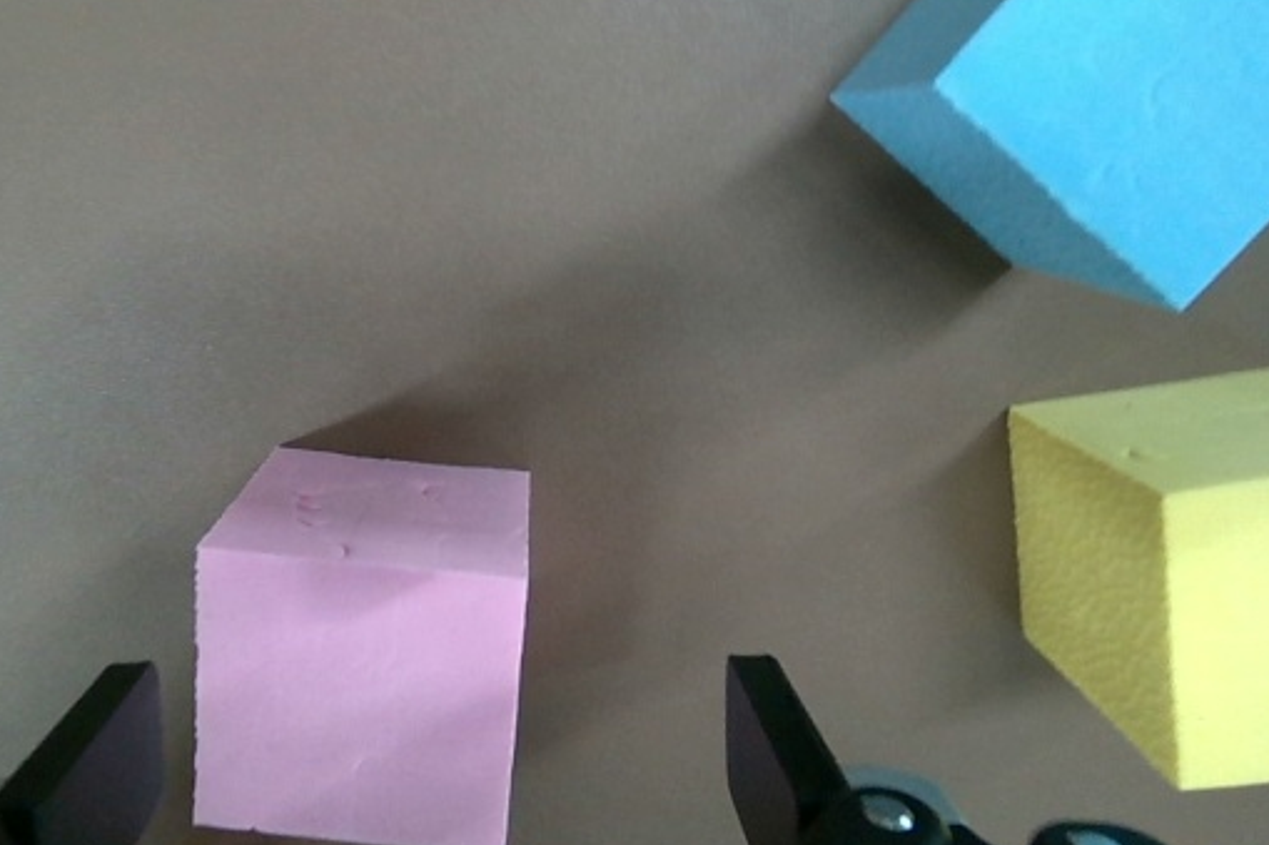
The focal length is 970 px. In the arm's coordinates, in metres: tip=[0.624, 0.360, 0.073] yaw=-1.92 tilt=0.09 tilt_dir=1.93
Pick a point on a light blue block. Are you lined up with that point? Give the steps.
Light blue block: at (1085, 83)
Spot straight below the gripper: (452, 638)
Error right in the picture ≈ 0.108 m
Error up in the picture ≈ 0.098 m
Picture right, in the arm's axes = (cos(yaw), sin(yaw)) = (cos(-1.92), sin(-1.92)) = (-0.342, -0.940)
Picture up, in the arm's axes = (-sin(yaw), cos(yaw)) = (0.940, -0.342)
Move = error right · picture right + error up · picture up = 0.108 · (-0.342, -0.940) + 0.098 · (0.940, -0.342) = (0.055, -0.135) m
Goal = tip + move = (0.624, 0.360) + (0.055, -0.135) = (0.679, 0.225) m
Distance to move = √(0.055² + (-0.135)²) = 0.146 m
Lined up (within 0.02 m)? 0.146 ≥ 0.02, so no
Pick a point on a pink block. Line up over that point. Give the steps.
Pink block: at (360, 582)
Spot straight below the gripper: (452, 638)
Error right in the picture ≈ -0.017 m
Error up in the picture ≈ 0.011 m
Picture right, in the arm's axes = (cos(yaw), sin(yaw)) = (cos(-1.92), sin(-1.92)) = (-0.342, -0.940)
Picture up, in the arm's axes = (-sin(yaw), cos(yaw)) = (0.940, -0.342)
Move = error right · picture right + error up · picture up = -0.017 · (-0.342, -0.940) + 0.011 · (0.940, -0.342) = (0.016, 0.012) m
Goal = tip + move = (0.624, 0.360) + (0.016, 0.012) = (0.640, 0.372) m
Distance to move = √(0.016² + 0.012²) = 0.02000 m
Lined up to begin with (within 0.02 m)? 0.02000 ≥ 0.02, so no
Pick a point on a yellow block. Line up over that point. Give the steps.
Yellow block: at (1158, 494)
Spot straight below the gripper: (452, 638)
Error right in the picture ≈ 0.130 m
Error up in the picture ≈ 0.023 m
Picture right, in the arm's axes = (cos(yaw), sin(yaw)) = (cos(-1.92), sin(-1.92)) = (-0.342, -0.940)
Picture up, in the arm's axes = (-sin(yaw), cos(yaw)) = (0.940, -0.342)
Move = error right · picture right + error up · picture up = 0.130 · (-0.342, -0.940) + 0.023 · (0.940, -0.342) = (-0.023, -0.130) m
Goal = tip + move = (0.624, 0.360) + (-0.023, -0.130) = (0.601, 0.230) m
Distance to move = √((-0.023)² + (-0.130)²) = 0.132 m
Lined up to begin with (within 0.02 m)? 0.132 ≥ 0.02, so no
